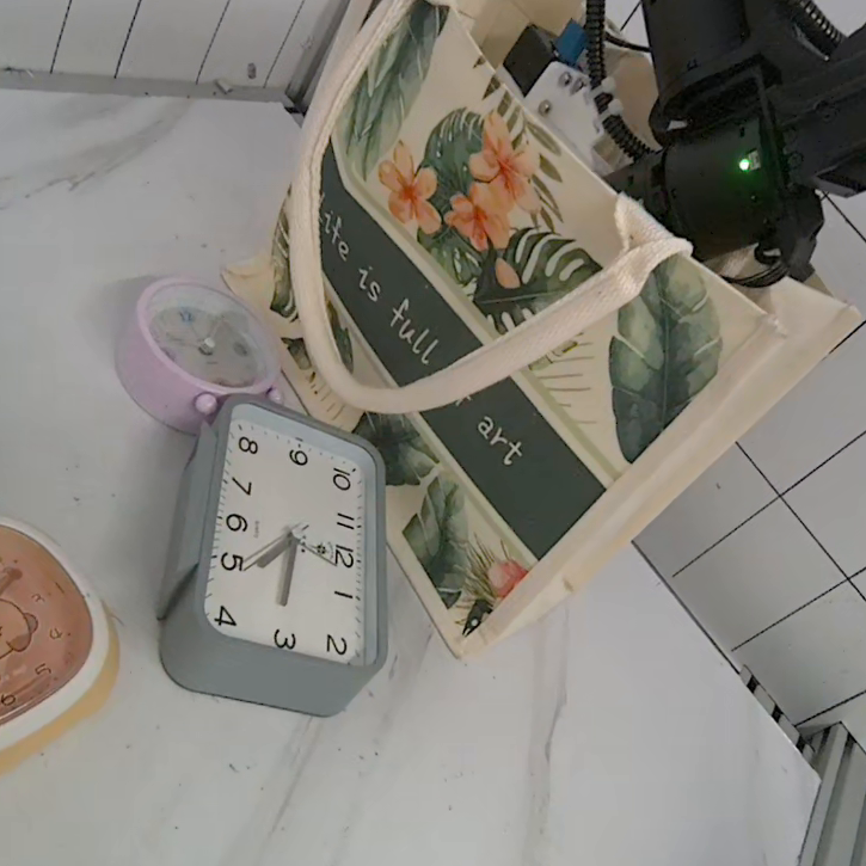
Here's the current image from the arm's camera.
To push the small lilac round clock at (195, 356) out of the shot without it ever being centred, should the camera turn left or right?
right
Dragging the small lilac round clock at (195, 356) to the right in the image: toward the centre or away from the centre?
toward the centre
